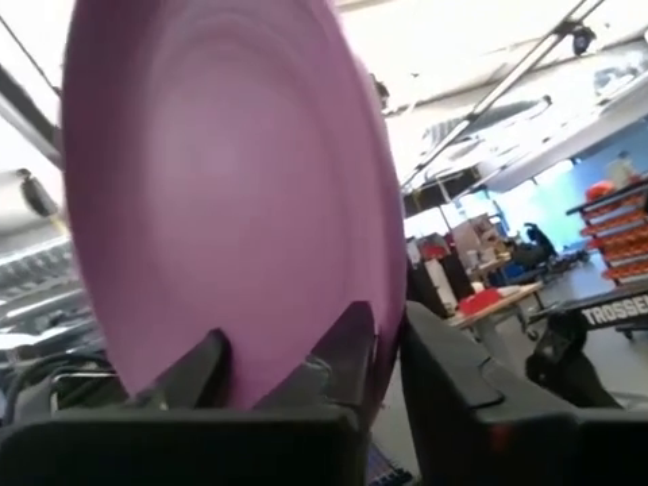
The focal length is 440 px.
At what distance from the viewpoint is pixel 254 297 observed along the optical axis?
156 millimetres

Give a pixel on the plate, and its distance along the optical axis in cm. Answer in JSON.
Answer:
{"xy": [226, 203], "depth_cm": 15.9}

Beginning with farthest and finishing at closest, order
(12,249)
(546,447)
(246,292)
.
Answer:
1. (12,249)
2. (246,292)
3. (546,447)

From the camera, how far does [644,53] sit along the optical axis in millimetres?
4388

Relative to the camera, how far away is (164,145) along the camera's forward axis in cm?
17.9

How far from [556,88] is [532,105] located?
0.986ft

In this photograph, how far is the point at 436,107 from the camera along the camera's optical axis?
4465 millimetres

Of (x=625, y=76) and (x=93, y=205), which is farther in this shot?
(x=625, y=76)

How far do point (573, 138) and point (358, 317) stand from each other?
5.393 m

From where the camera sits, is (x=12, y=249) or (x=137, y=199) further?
(x=12, y=249)

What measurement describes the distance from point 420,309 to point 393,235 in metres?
0.020

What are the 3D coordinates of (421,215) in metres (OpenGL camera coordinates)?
(1.060, 0.298, -4.665)

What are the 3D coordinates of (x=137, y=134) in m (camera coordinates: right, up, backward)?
(-0.077, 0.045, -0.187)

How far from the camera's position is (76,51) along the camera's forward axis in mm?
178

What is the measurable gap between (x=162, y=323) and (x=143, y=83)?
0.319 ft

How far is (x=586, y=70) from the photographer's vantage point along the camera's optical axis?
14.756 feet

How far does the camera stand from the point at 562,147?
463.7cm

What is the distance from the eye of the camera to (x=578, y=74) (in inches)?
177.36
